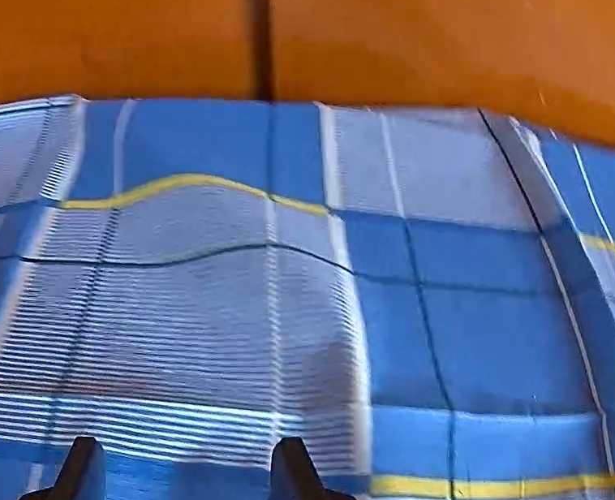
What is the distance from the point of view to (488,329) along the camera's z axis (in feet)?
0.787

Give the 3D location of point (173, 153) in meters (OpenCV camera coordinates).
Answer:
(-0.078, -0.059, 0.288)

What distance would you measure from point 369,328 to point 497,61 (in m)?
0.279

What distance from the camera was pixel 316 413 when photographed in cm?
19.5

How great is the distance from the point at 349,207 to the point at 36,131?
235mm

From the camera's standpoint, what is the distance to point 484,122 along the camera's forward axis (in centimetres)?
38.2

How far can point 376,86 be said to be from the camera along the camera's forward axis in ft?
1.291

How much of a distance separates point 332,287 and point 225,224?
0.062 meters

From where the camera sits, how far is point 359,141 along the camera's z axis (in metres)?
0.326

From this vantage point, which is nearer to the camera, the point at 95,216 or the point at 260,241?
the point at 260,241

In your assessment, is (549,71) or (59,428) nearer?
(59,428)

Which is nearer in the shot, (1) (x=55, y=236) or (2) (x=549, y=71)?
(1) (x=55, y=236)

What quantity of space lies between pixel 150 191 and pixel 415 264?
151 mm

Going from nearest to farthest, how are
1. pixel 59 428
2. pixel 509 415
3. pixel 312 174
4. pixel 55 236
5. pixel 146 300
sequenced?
pixel 59 428, pixel 509 415, pixel 146 300, pixel 55 236, pixel 312 174

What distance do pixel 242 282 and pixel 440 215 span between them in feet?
0.441

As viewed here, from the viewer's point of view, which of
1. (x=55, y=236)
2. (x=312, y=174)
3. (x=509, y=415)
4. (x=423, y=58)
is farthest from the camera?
(x=423, y=58)

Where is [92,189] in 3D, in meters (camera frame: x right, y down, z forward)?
(-0.129, -0.040, 0.283)

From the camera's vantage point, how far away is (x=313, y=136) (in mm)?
321

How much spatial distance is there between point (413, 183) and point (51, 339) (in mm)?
228

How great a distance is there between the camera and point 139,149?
0.952ft

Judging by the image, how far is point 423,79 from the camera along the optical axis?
389 millimetres

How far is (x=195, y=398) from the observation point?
19.4 centimetres

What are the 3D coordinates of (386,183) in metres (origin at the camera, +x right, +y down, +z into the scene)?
(0.050, -0.041, 0.307)
